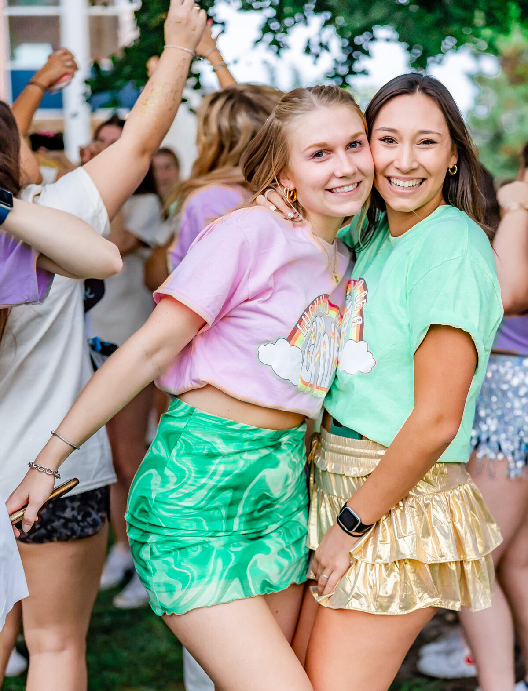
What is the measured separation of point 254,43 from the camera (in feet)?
8.46

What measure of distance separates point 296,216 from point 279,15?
1.11 metres

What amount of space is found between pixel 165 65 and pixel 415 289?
975mm

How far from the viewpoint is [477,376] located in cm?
164

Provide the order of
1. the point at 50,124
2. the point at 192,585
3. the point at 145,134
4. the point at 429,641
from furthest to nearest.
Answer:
1. the point at 50,124
2. the point at 429,641
3. the point at 145,134
4. the point at 192,585

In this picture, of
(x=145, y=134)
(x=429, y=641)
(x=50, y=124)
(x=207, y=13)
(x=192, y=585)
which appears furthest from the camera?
(x=50, y=124)

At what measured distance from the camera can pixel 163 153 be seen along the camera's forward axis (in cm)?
506

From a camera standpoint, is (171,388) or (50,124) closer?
(171,388)

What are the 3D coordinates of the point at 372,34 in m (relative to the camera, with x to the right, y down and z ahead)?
(0.37, -1.07, 2.46)

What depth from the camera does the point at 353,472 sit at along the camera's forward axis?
167 centimetres

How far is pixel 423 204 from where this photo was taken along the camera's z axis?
1.70m

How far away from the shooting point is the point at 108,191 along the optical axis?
1804mm

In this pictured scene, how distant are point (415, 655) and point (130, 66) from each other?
2628 millimetres

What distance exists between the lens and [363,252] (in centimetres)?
183

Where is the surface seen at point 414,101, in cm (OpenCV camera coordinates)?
(35, -56, 165)

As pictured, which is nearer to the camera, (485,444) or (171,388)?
(171,388)

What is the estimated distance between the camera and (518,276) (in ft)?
7.70

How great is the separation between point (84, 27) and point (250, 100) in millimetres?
6027

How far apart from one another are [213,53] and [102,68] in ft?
2.40

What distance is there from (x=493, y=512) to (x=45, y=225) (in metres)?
1.77

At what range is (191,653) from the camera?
1.59m

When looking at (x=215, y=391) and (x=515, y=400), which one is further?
(x=515, y=400)

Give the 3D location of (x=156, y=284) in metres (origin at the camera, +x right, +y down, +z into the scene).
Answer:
(-0.52, -0.30, 3.49)
